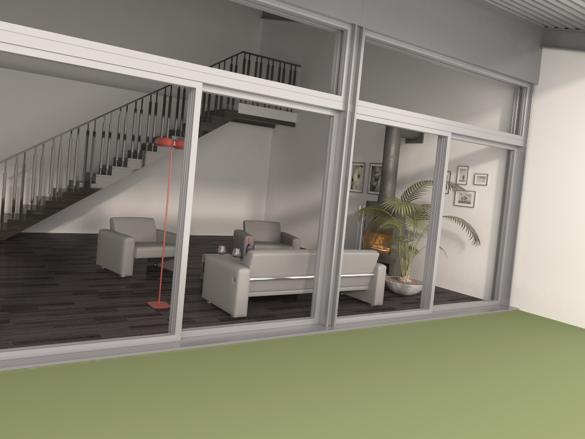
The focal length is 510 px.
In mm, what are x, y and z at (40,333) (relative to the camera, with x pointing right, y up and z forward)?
(-2116, -1120, 4247)

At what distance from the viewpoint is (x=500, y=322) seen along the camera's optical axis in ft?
20.1

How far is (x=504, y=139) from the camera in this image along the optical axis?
6632 mm

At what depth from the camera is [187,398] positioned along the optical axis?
10.8 feet

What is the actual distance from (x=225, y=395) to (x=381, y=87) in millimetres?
7195

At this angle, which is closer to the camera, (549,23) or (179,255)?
(179,255)

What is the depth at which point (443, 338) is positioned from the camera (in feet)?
17.2

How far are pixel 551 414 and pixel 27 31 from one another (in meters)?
4.53

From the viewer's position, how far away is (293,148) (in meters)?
11.7

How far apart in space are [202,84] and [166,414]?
8.35 feet

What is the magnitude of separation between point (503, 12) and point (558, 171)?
2154mm

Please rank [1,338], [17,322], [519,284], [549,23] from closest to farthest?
[1,338] < [17,322] < [549,23] < [519,284]

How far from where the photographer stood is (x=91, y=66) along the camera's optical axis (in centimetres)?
374

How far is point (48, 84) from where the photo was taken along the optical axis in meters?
9.64

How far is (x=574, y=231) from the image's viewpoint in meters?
6.37

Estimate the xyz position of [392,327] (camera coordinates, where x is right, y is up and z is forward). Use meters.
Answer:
(1.08, -1.37, 5.46)

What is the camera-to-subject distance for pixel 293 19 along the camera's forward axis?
4.87 metres

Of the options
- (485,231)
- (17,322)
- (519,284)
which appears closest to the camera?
(17,322)

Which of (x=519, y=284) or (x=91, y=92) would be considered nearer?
(x=519, y=284)

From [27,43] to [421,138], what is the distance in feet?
21.0

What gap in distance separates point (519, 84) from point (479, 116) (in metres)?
0.94

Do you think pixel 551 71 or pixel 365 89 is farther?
pixel 365 89

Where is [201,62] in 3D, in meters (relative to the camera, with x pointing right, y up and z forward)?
(-2.23, 3.35, 12.37)
